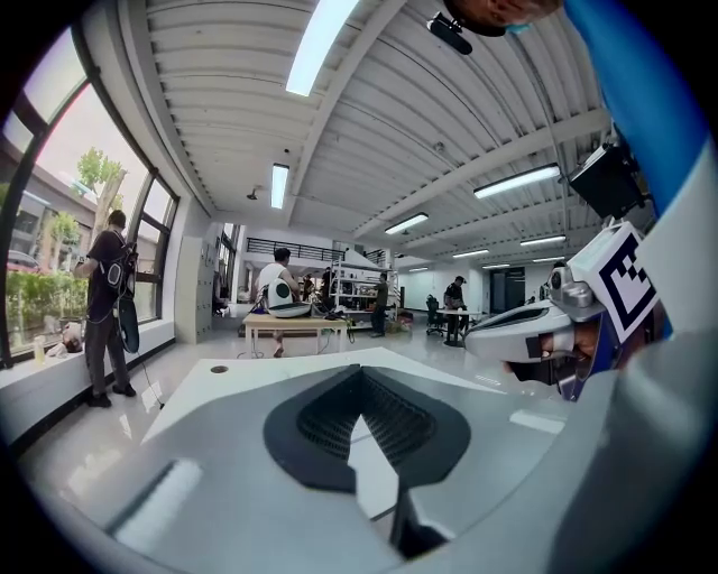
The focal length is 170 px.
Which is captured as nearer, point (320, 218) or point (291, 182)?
point (291, 182)

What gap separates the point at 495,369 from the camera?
2081mm

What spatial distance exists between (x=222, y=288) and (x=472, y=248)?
770.8 cm

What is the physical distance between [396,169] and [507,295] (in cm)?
564.0

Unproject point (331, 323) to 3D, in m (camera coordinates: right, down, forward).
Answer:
(-0.267, 0.387, 1.659)

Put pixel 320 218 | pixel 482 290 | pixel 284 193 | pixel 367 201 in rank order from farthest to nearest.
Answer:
pixel 482 290 → pixel 320 218 → pixel 367 201 → pixel 284 193

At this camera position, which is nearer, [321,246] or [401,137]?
[401,137]

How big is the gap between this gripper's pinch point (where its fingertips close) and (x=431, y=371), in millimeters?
575

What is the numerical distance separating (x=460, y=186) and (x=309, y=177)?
2.545 metres

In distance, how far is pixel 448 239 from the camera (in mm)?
4830

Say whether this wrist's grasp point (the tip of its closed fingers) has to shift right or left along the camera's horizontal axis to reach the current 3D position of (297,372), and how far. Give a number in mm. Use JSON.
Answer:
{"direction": "left", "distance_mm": 206}

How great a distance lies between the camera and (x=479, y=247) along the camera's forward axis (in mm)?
4801

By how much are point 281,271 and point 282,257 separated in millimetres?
261

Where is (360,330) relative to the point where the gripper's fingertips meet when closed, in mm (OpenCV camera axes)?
(62, 1242, 4627)

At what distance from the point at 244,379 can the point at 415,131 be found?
2.500 m

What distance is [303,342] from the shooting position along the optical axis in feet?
11.416

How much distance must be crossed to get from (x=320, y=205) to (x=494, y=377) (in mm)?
4411

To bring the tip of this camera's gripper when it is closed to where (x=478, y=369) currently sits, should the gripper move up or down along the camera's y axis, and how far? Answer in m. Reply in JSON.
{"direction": "down", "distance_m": 1.281}

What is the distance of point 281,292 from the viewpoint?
1849mm

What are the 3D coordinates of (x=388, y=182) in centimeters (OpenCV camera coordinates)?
(50.5, -170.5, 253.6)

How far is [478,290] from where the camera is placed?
16.563 ft

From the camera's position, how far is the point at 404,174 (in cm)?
229.1

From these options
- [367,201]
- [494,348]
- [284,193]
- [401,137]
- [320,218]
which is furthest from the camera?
[320,218]

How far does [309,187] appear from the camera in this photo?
9.091 feet

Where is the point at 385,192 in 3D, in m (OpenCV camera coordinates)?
(0.493, -1.687, 2.839)

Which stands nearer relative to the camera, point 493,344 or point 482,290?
point 493,344

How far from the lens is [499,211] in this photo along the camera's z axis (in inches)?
111.98
